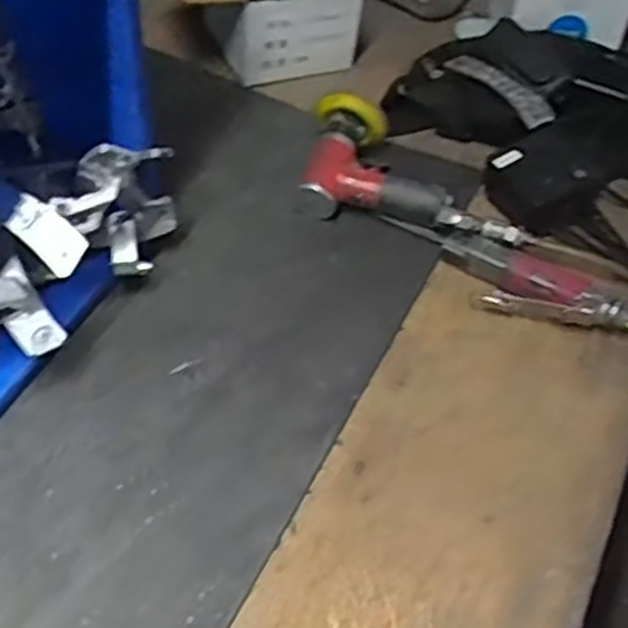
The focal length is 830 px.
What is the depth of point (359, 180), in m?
0.735
